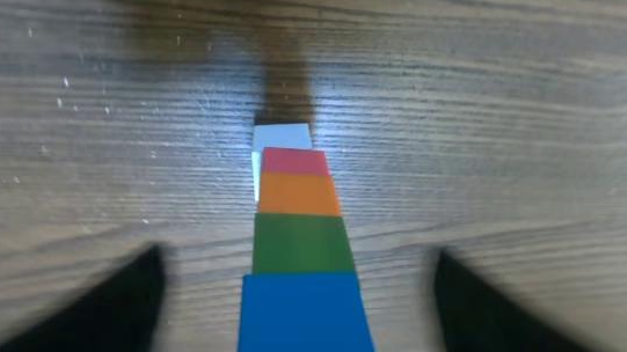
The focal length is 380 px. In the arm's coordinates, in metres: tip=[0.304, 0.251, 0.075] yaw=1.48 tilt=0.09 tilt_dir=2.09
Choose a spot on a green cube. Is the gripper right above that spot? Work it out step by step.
Green cube: at (301, 242)
Going straight down, the gripper lands at: (287, 140)
Error right in the image ≈ 0.001 m
Error up in the image ≈ 0.010 m, after correcting for the viewing angle (in raw pixels, the point is below the landing spot)
Image right, in the arm's axes = (cos(yaw), sin(yaw)) = (cos(1.48), sin(1.48)) = (0.091, 0.996)
Image up, in the arm's axes = (-sin(yaw), cos(yaw)) = (-0.996, 0.091)
Move = error right · image right + error up · image up = 0.001 · (0.091, 0.996) + 0.010 · (-0.996, 0.091) = (-0.010, 0.002) m
Target = tip + move = (0.304, 0.251) + (-0.010, 0.002) = (0.294, 0.253) m
Distance to move = √((-0.010)² + 0.002²) = 0.010 m
Lined up (within 0.02 m)? 0.010 < 0.02, so yes
